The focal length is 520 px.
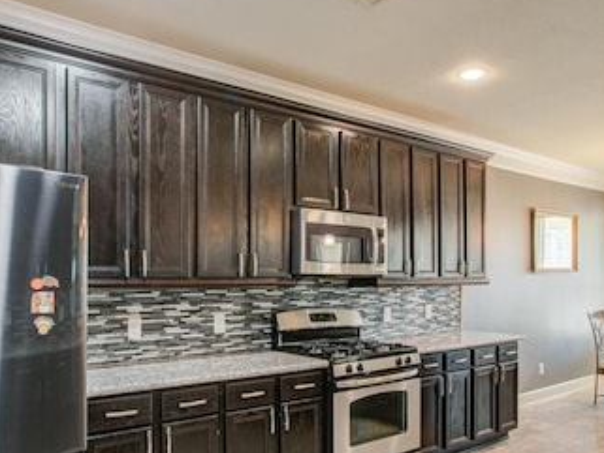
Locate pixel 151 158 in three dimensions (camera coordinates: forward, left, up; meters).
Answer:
(2.89, 0.80, 0.35)

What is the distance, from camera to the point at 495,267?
205 inches

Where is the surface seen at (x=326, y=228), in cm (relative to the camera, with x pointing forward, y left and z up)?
(351, -17, -2)

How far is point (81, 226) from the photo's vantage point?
7.28 ft

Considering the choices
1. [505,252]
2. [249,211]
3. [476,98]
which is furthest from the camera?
[505,252]

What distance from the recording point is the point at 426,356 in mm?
3693

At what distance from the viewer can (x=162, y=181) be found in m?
2.91

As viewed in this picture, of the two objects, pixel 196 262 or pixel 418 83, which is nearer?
pixel 196 262

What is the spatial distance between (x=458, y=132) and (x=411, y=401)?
2466 millimetres

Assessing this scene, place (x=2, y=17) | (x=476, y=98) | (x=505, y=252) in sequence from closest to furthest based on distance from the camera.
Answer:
1. (x=2, y=17)
2. (x=476, y=98)
3. (x=505, y=252)

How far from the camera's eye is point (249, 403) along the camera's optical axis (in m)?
2.80

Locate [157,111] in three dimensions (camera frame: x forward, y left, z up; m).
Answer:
(2.95, 0.78, 0.61)

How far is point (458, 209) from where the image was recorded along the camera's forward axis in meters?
4.46

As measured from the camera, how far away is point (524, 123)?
173 inches

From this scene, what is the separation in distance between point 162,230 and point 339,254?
1.23 m

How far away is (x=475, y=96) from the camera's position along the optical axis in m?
3.77

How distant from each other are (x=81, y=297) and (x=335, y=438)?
1.71 m

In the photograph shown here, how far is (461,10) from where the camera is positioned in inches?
101

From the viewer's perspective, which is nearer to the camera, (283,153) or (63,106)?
(63,106)

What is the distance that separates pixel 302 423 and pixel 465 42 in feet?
7.67

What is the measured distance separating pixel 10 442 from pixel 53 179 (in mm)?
1019

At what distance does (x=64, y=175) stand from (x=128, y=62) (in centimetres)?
93
